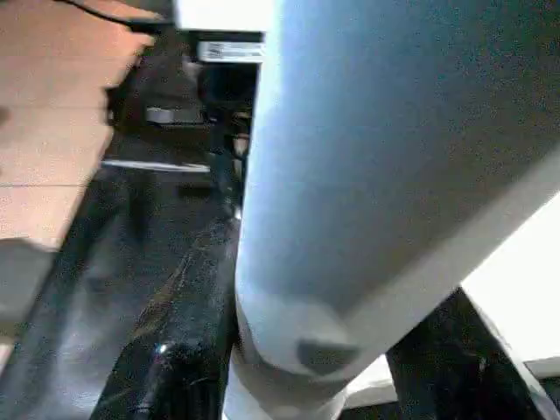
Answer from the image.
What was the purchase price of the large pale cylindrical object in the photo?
The photo does not show what the object cost, so its price cannot be determined.

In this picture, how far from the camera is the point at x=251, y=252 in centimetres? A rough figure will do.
about 6 cm

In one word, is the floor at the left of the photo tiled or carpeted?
Tiled

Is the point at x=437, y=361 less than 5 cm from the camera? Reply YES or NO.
NO

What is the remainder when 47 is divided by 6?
The remainder is 5.

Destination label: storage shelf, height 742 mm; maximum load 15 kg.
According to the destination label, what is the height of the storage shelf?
742 mm

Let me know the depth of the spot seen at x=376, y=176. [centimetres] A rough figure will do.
about 4 cm

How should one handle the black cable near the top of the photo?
Gently, without pulling or kinking it.

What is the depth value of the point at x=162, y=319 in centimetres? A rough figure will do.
about 6 cm

